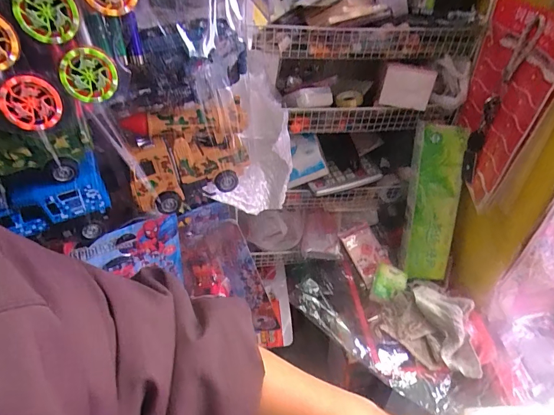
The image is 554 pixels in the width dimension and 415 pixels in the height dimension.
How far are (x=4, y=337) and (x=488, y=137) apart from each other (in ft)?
1.942

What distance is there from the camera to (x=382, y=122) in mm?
617

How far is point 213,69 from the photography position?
1.222 feet

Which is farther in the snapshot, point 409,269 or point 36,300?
point 409,269

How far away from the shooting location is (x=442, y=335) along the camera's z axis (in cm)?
56.5

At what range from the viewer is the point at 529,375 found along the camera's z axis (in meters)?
0.599

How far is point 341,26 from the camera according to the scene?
0.517 metres

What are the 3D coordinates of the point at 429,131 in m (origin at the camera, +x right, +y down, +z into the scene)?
(0.243, -0.122, 0.588)

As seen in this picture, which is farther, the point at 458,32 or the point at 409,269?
the point at 409,269

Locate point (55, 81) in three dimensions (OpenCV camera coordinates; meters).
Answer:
(-0.184, -0.105, 0.306)

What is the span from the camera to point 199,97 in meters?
0.386

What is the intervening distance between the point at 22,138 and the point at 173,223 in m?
0.208

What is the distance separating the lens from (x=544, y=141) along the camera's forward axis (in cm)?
45.5

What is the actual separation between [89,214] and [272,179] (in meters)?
0.263

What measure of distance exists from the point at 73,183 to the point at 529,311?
28.64 inches

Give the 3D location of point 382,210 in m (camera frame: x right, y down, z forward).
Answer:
(0.211, 0.006, 0.733)

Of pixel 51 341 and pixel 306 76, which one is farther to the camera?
pixel 306 76

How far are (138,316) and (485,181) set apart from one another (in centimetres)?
50.1

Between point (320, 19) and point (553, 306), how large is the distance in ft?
2.002

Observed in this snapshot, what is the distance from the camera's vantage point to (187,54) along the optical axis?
34.5 cm

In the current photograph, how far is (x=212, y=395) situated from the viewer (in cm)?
27.4

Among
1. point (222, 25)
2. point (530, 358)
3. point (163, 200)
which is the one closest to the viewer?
point (222, 25)

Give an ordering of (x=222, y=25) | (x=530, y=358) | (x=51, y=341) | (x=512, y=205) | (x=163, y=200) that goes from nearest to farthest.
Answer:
1. (x=51, y=341)
2. (x=222, y=25)
3. (x=163, y=200)
4. (x=512, y=205)
5. (x=530, y=358)
